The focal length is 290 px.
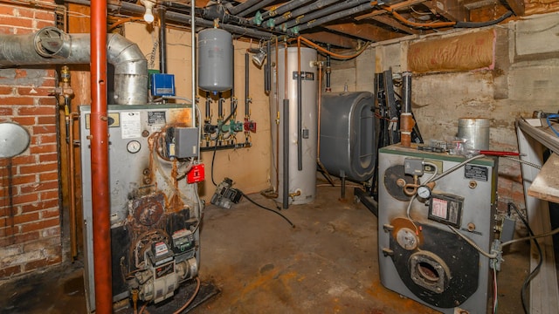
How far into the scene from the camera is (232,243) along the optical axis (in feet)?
8.82

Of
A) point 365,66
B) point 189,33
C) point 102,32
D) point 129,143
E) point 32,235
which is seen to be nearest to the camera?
point 102,32

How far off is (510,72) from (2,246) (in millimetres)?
4493

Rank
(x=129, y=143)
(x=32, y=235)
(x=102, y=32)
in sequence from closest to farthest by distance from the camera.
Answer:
(x=102, y=32) → (x=129, y=143) → (x=32, y=235)

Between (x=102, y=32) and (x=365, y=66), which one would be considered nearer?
(x=102, y=32)

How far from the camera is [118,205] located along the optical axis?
5.58ft

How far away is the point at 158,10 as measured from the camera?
8.09ft

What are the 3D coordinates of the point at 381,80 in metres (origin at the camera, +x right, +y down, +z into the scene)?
(1.20, -0.90, 3.46)

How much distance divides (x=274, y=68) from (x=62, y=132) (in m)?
2.32

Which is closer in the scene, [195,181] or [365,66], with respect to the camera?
[195,181]

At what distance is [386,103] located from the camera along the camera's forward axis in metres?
3.24

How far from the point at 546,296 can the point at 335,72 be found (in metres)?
3.66

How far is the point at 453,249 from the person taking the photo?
5.50 ft

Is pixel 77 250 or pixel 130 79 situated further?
pixel 77 250

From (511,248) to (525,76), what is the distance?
1609mm

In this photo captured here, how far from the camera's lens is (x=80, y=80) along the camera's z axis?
8.20ft

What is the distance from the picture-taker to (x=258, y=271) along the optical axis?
225cm

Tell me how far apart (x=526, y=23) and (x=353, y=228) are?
8.30ft

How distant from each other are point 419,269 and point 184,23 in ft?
10.1

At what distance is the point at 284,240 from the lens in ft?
9.00

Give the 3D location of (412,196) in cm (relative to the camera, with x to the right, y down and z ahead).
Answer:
(81, 24, 177)

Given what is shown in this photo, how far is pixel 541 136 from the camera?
1.74 metres

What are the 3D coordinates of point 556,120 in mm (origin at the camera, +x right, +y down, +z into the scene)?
(2138, -279, 2260)
